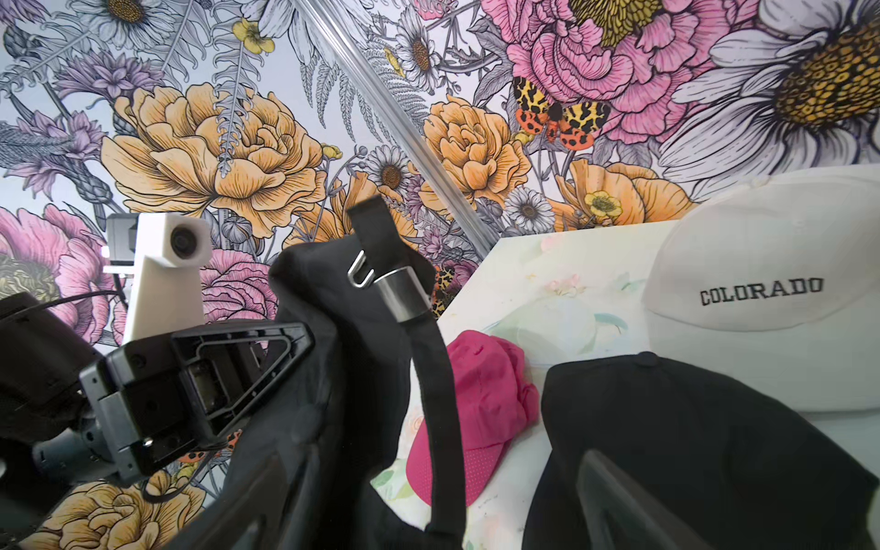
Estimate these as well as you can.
**Question:** If the resting black cap seen at [725, 455] stays put and the pink cap seen at [499, 402] is nudged so they separate, which way is the pink cap seen at [499, 402] nudged, right or left, as the camera sees it?
**Answer:** left

**Question:** Which direction, right or left as seen in the image, should the resting black cap seen at [725, 455] be nudged to get it farther from the pink cap seen at [499, 402]?
**Answer:** right

**Question:** If a point cloud filter discards everything beyond a cutoff distance, which of the resting black cap seen at [725, 455] or the pink cap seen at [499, 402] could survive while the other is cut?
**Answer:** the resting black cap

